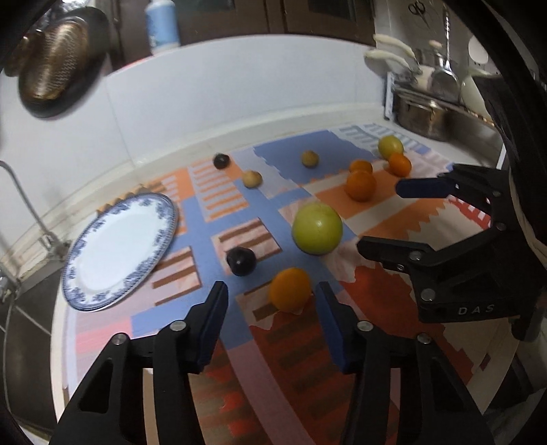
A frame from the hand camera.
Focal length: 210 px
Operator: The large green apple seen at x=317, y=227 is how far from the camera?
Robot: The depth is 6.9in.
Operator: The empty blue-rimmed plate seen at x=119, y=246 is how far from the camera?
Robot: The depth is 9.3in.
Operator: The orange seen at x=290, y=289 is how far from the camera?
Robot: The depth is 5.8in.
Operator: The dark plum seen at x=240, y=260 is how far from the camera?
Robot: The depth is 7.1in.
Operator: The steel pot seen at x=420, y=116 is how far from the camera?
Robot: The depth is 15.6in.
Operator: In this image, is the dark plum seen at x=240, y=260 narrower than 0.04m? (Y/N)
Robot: Y
